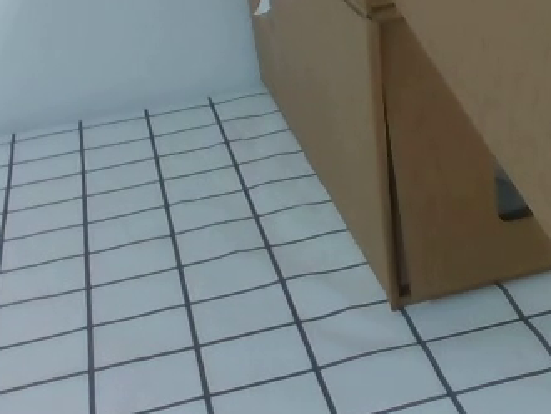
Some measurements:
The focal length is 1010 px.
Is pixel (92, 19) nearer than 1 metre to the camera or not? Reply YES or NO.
YES
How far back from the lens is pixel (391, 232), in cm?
Roughly 44.3 centimetres.
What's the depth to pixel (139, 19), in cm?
70.1 centimetres from the camera.
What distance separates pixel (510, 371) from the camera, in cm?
It's about 39.7 centimetres away.
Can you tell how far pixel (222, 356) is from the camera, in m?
That's 0.444 metres.
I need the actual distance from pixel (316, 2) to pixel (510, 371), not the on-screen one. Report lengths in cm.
About 19.4 centimetres apart.
